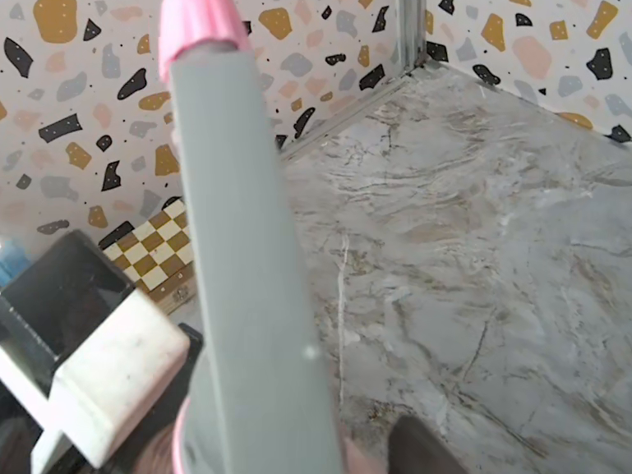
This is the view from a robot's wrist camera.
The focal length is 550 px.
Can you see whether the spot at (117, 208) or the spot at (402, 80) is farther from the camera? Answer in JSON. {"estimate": "spot at (402, 80)"}
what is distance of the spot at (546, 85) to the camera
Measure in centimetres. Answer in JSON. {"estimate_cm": 83}
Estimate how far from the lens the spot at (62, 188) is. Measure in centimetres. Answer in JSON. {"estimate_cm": 69}
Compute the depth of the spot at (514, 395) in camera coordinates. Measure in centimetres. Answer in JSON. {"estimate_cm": 58}
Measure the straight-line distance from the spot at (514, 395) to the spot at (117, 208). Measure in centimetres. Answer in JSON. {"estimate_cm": 52}
